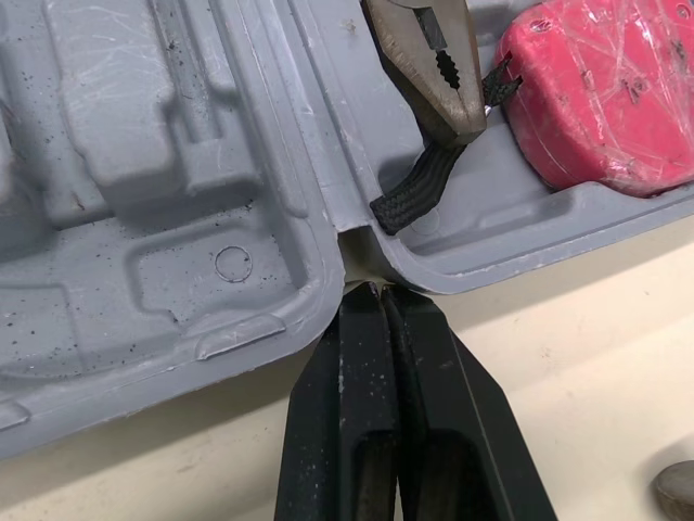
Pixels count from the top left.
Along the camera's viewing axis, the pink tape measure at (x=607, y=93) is 10.6 centimeters out.
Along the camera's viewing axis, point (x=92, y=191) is 8.5 centimeters out.
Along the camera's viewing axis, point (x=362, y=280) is 10.4 centimeters out.
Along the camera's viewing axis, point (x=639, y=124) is 10.5 centimeters out.
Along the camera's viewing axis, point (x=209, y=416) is 9.0 centimeters out.
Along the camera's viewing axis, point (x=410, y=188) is 9.1 centimeters out.
